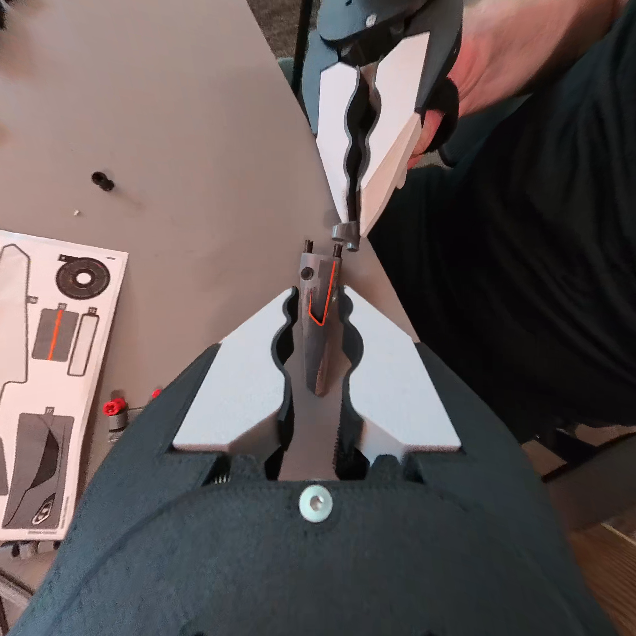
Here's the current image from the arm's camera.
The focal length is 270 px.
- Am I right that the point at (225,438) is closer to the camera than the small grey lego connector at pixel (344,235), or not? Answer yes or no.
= yes
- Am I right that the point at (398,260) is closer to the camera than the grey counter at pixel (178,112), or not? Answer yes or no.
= no
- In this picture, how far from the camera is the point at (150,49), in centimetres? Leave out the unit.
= 15.5
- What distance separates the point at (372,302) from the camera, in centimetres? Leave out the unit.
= 17.9
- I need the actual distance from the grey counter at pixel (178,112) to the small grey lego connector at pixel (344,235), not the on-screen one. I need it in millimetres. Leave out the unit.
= 123
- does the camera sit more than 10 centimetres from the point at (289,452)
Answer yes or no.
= yes
